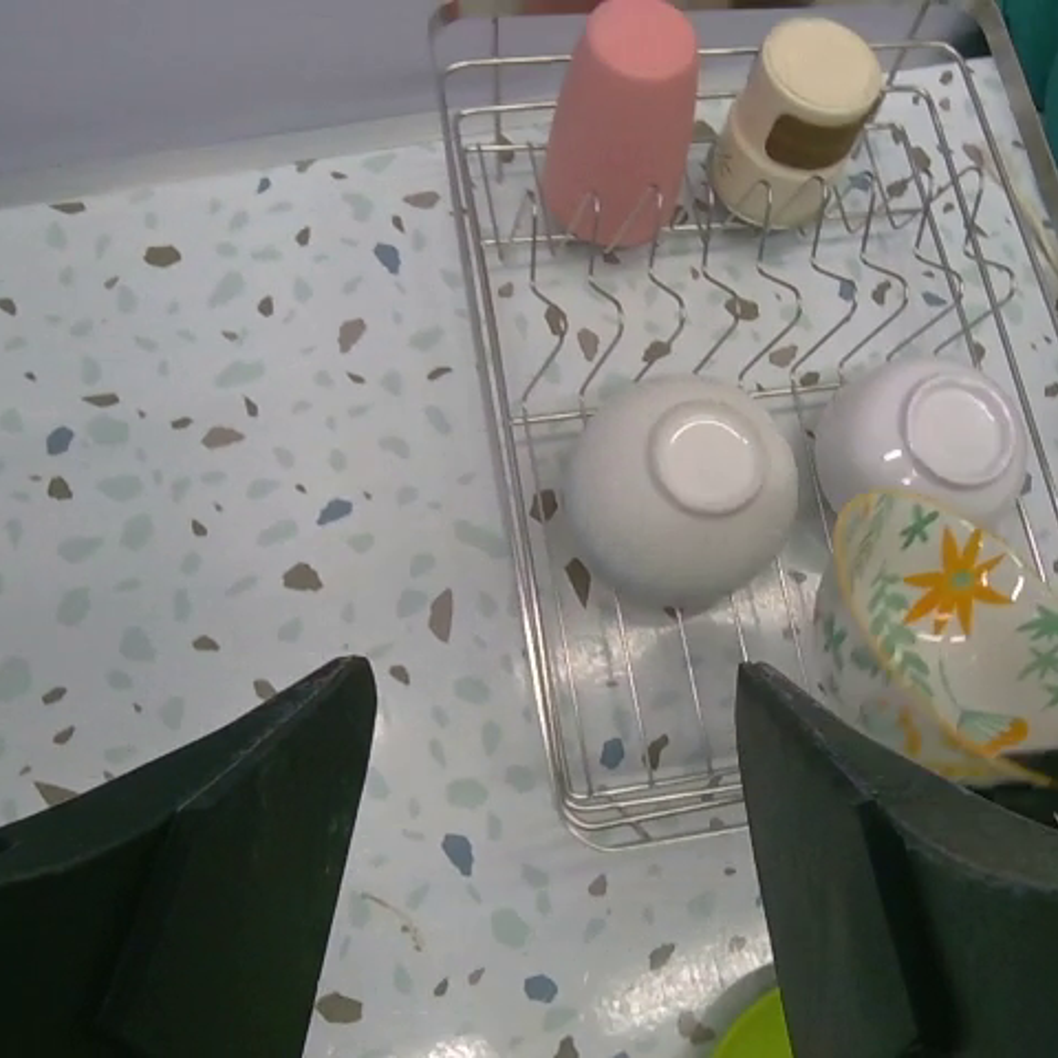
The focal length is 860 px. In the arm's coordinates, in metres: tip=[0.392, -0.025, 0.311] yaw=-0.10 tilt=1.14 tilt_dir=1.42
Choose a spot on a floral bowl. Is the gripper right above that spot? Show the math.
Floral bowl: pixel (962, 662)
Going straight down, the gripper lands at: (510, 758)
Error right in the image ≈ 0.146 m
Error up in the image ≈ 0.023 m
Image right, in the arm's axes = (cos(yaw), sin(yaw)) = (cos(-0.10), sin(-0.10)) = (0.995, -0.100)
Image up, in the arm's axes = (-sin(yaw), cos(yaw)) = (0.100, 0.995)
Move = error right × image right + error up × image up = 0.146 × (0.995, -0.100) + 0.023 × (0.100, 0.995) = (0.148, 0.008) m
Target = tip + move = (0.392, -0.025) + (0.148, 0.008) = (0.540, -0.017) m
Length of the move = √(0.148² + 0.008²) = 0.148 m
Lined up (within 0.02 m)? 0.148 ≥ 0.02, so no
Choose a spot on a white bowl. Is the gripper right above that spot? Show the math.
White bowl: pixel (682, 479)
Going straight down, the gripper lands at: (510, 758)
Error right in the image ≈ 0.071 m
Error up in the image ≈ 0.116 m
Image right, in the arm's axes = (cos(yaw), sin(yaw)) = (cos(-0.10), sin(-0.10)) = (0.995, -0.100)
Image up, in the arm's axes = (-sin(yaw), cos(yaw)) = (0.100, 0.995)
Move = error right × image right + error up × image up = 0.071 × (0.995, -0.100) + 0.116 × (0.100, 0.995) = (0.082, 0.108) m
Target = tip + move = (0.392, -0.025) + (0.082, 0.108) = (0.474, 0.083) m
Length of the move = √(0.082² + 0.108²) = 0.136 m
Lined up (within 0.02 m)? 0.136 ≥ 0.02, so no
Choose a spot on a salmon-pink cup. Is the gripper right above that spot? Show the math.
Salmon-pink cup: pixel (622, 126)
Going straight down, the gripper lands at: (510, 758)
Error right in the image ≈ 0.043 m
Error up in the image ≈ 0.290 m
Image right, in the arm's axes = (cos(yaw), sin(yaw)) = (cos(-0.10), sin(-0.10)) = (0.995, -0.100)
Image up, in the arm's axes = (-sin(yaw), cos(yaw)) = (0.100, 0.995)
Move = error right × image right + error up × image up = 0.043 × (0.995, -0.100) + 0.290 × (0.100, 0.995) = (0.072, 0.284) m
Target = tip + move = (0.392, -0.025) + (0.072, 0.284) = (0.464, 0.259) m
Length of the move = √(0.072² + 0.284²) = 0.293 m
Lined up (within 0.02 m)? 0.293 ≥ 0.02, so no
